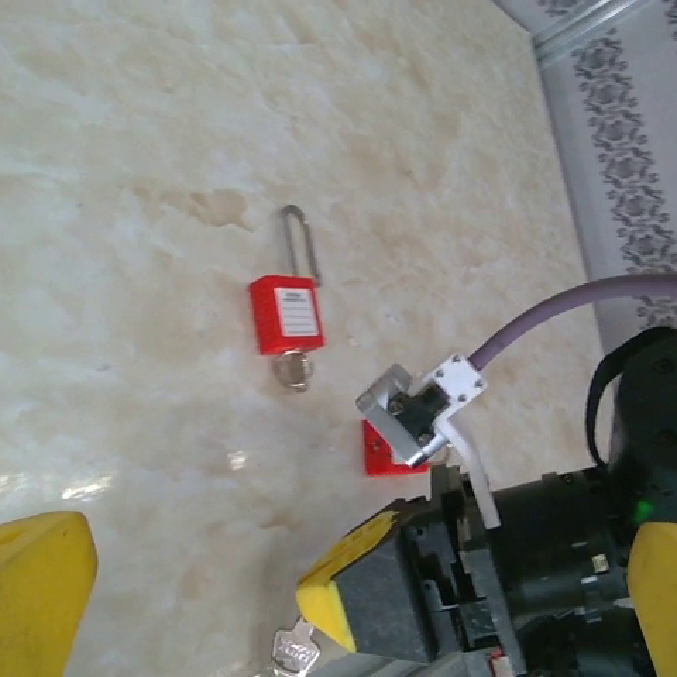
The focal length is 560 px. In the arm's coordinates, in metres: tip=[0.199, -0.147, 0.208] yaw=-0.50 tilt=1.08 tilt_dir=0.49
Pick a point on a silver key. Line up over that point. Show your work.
Silver key: at (296, 652)
Where the gripper would land: (9, 550)
Offset right in the picture ≈ 0.153 m
Offset up in the picture ≈ -0.051 m
Picture right, in the arm's axes = (cos(yaw), sin(yaw)) = (cos(-0.50), sin(-0.50)) = (0.878, -0.479)
Picture up, in the arm's axes = (-sin(yaw), cos(yaw)) = (0.479, 0.878)
Move = offset right × picture right + offset up × picture up = 0.153 × (0.878, -0.479) + (-0.051) × (0.479, 0.878) = (0.110, -0.118) m
New position = tip + move = (0.199, -0.147) + (0.110, -0.118) = (0.309, -0.265) m
Distance to move = √(0.110² + (-0.118)²) = 0.161 m
Lined up to begin with (within 0.02 m)? 0.161 ≥ 0.02, so no
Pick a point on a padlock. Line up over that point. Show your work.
Padlock: at (288, 313)
Where the gripper would land: (9, 550)
Offset right in the picture ≈ 0.116 m
Offset up in the picture ≈ 0.136 m
Picture right, in the arm's axes = (cos(yaw), sin(yaw)) = (cos(-0.50), sin(-0.50)) = (0.878, -0.479)
Picture up, in the arm's axes = (-sin(yaw), cos(yaw)) = (0.479, 0.878)
Move = offset right × picture right + offset up × picture up = 0.116 × (0.878, -0.479) + 0.136 × (0.479, 0.878) = (0.167, 0.064) m
New position = tip + move = (0.199, -0.147) + (0.167, 0.064) = (0.366, -0.083) m
Distance to move = √(0.167² + 0.064²) = 0.179 m
Lined up to begin with (within 0.02 m)? 0.179 ≥ 0.02, so no
